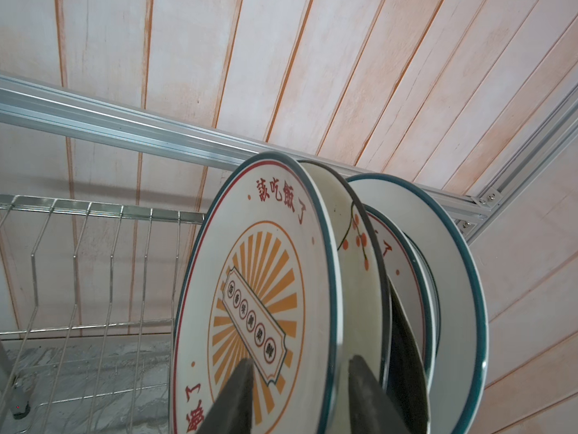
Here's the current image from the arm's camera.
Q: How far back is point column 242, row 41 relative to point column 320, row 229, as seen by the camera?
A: 0.18 meters
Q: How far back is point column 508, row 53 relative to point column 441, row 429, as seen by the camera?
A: 0.22 meters
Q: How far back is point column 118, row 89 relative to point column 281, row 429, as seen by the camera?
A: 0.18 meters
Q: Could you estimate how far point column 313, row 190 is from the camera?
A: 0.13 meters
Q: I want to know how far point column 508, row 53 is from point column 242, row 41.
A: 0.35 meters
